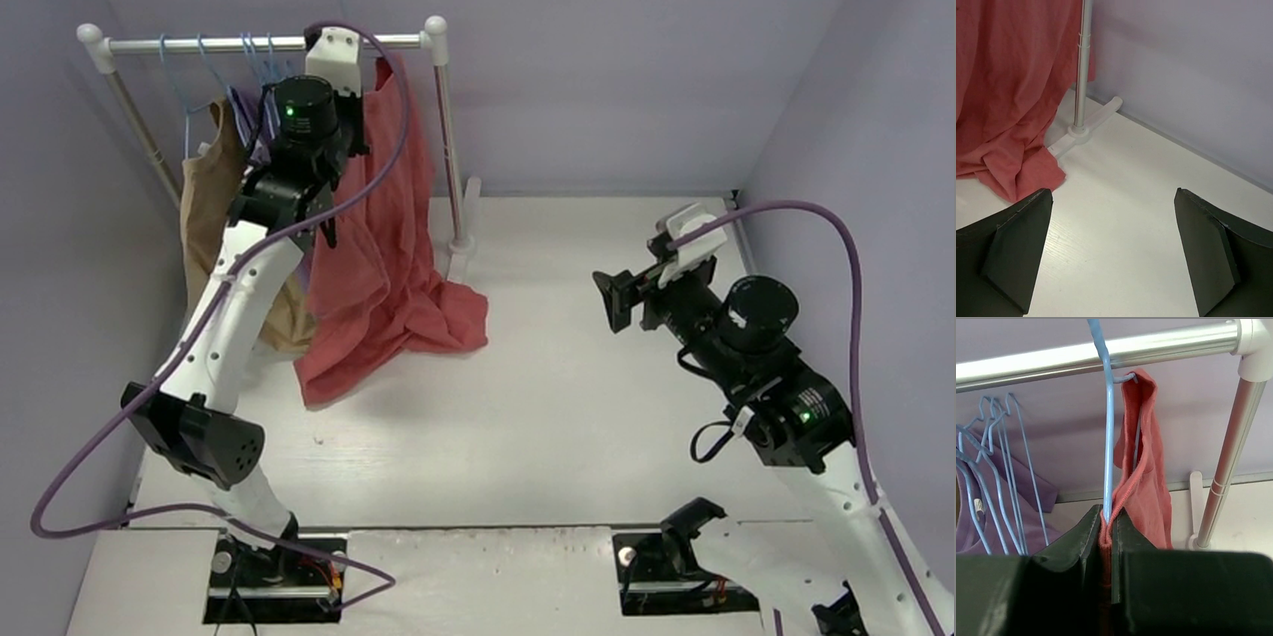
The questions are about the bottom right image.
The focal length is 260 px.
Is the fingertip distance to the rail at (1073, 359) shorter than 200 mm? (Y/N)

Y.

